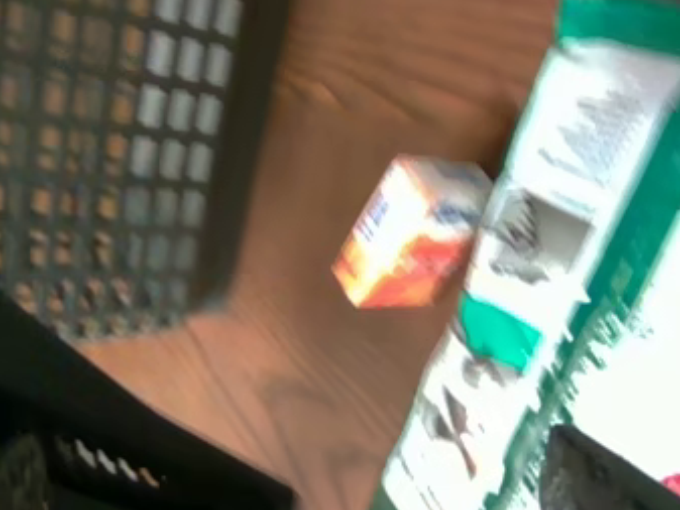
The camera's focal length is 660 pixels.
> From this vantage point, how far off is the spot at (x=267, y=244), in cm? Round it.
50 cm
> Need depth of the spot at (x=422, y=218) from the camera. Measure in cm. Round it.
29 cm
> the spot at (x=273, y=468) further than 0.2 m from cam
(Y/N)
Y
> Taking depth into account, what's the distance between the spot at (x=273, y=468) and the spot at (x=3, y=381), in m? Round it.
0.38 m
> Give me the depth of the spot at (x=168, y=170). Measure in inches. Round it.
19 in
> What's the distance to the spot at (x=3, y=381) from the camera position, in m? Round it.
0.12 m
